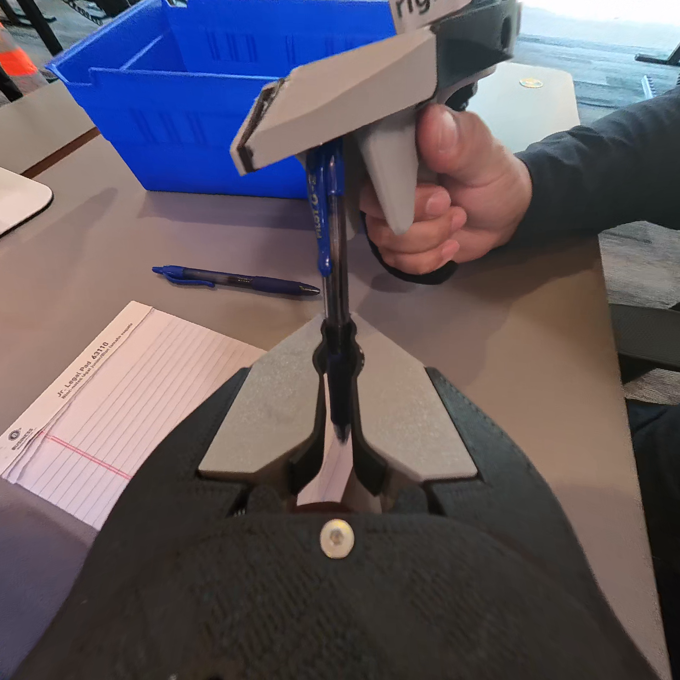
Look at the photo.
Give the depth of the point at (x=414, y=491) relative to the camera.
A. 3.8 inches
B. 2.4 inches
B.
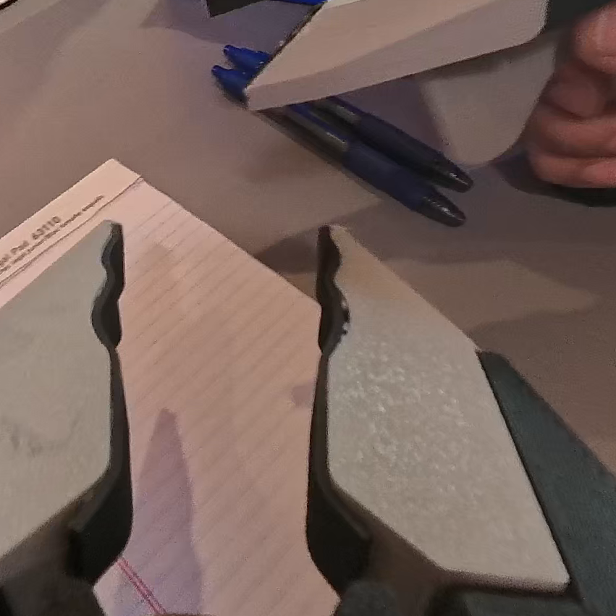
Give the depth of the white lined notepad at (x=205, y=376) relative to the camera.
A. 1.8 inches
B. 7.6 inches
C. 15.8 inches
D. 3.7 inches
B.
